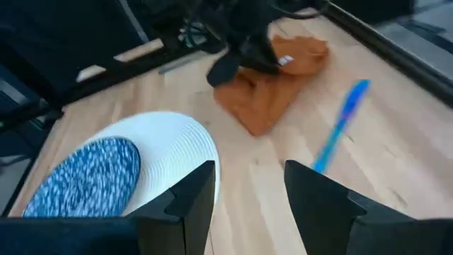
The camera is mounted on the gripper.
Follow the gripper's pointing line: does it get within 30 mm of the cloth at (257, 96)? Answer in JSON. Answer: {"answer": false}
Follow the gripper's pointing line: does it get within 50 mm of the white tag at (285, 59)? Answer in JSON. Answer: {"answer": false}
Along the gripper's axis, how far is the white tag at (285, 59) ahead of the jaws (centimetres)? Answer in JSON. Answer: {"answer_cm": 35.0}
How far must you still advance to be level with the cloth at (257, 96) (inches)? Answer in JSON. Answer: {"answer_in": 11.3}
